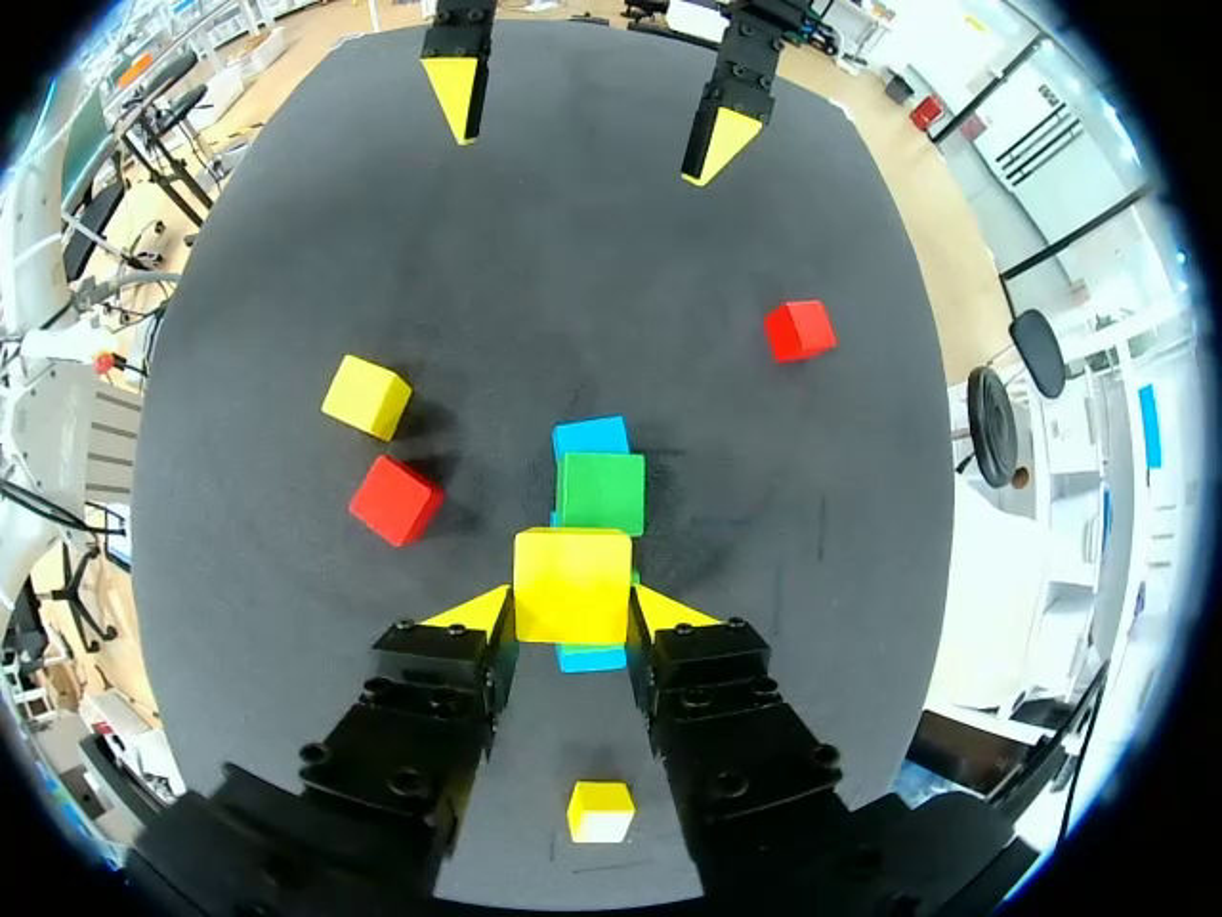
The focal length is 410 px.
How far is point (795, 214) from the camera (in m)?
0.256
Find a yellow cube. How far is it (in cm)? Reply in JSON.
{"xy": [367, 396], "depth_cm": 16.5}
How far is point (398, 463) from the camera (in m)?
0.172
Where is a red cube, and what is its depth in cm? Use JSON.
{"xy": [396, 501], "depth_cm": 16.0}
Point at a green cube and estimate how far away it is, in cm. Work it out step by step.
Location: (600, 486)
Endpoints: (558, 494), (644, 494)
Apparent size = 644 - 558 = 86 px
True size: about 3.1 cm
Distance = focal length * true size / apparent size = 410 * 3.1 / 86 = 14.8 cm
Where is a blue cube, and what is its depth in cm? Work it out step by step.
Location: (600, 434)
Endpoints: (554, 442), (626, 433)
Apparent size = sqrt((626 - 554)^2 + (442 - 433)^2) = 73 px
True size: about 3.2 cm
Distance = focal length * true size / apparent size = 410 * 3.2 / 73 = 18.0 cm
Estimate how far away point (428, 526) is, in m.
0.189
